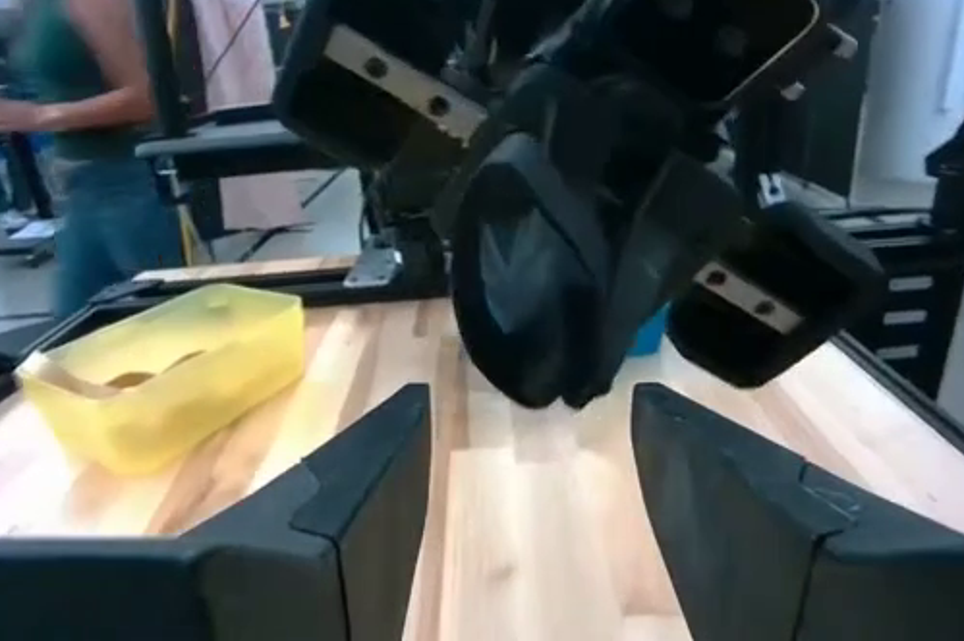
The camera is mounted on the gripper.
horizontal and vertical TCP correction for the yellow basket at pixel (130, 429) ... Left 24.6 cm, then down 17.1 cm.
fingertip approach offset of the yellow basket at pixel (130, 429) ... 26.8 cm.
